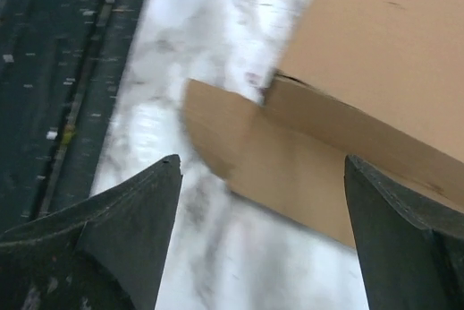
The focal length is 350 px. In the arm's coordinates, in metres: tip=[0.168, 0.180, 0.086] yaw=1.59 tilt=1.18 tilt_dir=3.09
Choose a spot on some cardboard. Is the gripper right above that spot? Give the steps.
Cardboard: pixel (417, 66)
Where the gripper would land: (246, 185)
Error right in the image ≈ 0.088 m
Error up in the image ≈ 0.057 m
Image right, in the arm's axes = (cos(yaw), sin(yaw)) = (cos(1.59), sin(1.59)) = (-0.019, 1.000)
Image up, in the arm's axes = (-sin(yaw), cos(yaw)) = (-1.000, -0.019)
Move = error right × image right + error up × image up = 0.088 × (-0.019, 1.000) + 0.057 × (-1.000, -0.019) = (-0.059, 0.087) m
Target = tip + move = (0.168, 0.180) + (-0.059, 0.087) = (0.109, 0.267) m
Distance to move = √((-0.059)² + 0.087²) = 0.105 m
Lined up (within 0.02 m)? 0.105 ≥ 0.02, so no
